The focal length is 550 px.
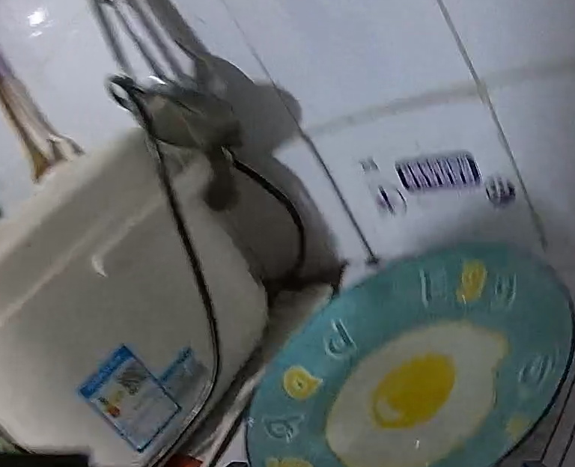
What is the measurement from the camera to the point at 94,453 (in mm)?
344

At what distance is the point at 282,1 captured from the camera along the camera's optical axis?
0.36 m

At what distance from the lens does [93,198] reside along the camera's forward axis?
0.36 metres

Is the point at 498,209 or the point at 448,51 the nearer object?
the point at 448,51

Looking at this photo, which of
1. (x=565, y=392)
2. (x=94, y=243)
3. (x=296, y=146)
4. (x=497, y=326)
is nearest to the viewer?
(x=565, y=392)

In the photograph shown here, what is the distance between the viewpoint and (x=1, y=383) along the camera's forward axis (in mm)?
321

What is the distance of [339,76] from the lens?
376 mm

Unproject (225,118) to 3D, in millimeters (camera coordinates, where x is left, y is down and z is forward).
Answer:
(47, -86, 413)

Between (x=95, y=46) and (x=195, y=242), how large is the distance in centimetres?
24.4

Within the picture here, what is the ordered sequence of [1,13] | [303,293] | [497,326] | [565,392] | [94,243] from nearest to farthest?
[565,392] < [497,326] < [94,243] < [303,293] < [1,13]

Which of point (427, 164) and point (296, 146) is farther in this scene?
point (296, 146)

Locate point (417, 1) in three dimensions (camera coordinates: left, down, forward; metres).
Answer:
(-0.070, -0.141, 0.309)

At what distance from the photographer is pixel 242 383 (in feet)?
1.37

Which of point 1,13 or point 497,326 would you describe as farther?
point 1,13

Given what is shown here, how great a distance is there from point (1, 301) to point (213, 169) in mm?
189

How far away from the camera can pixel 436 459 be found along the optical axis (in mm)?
250

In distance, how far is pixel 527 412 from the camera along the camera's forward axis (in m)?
0.23

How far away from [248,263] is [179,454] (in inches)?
6.88

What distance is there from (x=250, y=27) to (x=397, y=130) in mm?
132

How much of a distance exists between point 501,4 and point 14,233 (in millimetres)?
319

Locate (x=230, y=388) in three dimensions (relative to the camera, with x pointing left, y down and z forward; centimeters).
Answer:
(4.5, 11.8, 42.1)

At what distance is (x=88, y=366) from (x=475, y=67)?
0.30 m

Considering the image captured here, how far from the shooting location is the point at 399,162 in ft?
1.28
